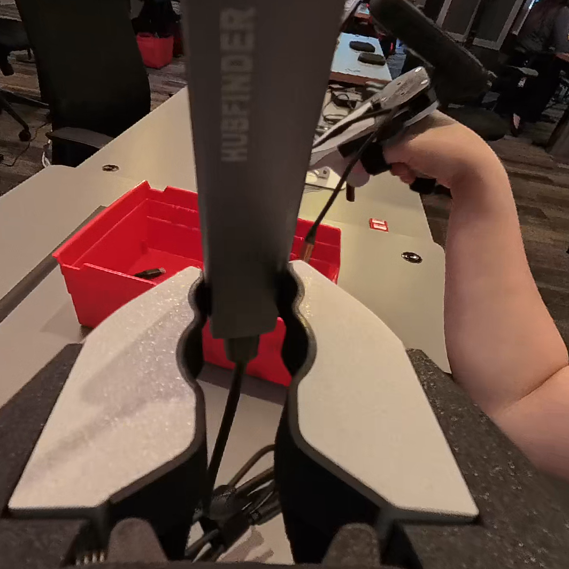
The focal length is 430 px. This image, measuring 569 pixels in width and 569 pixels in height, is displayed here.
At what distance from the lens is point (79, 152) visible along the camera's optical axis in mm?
1192

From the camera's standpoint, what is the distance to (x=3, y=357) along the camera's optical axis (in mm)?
431

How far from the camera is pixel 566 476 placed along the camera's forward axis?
390mm

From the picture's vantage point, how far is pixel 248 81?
0.071m

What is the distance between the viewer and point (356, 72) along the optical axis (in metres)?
1.872

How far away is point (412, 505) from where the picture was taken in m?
0.064

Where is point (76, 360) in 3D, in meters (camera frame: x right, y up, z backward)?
(-0.044, -0.016, -0.085)

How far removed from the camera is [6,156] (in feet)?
7.599

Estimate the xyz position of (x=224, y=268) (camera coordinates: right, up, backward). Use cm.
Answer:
(-1.6, 0.4, -10.9)

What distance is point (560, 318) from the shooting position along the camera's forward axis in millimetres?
2015

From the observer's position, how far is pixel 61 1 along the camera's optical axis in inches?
48.53
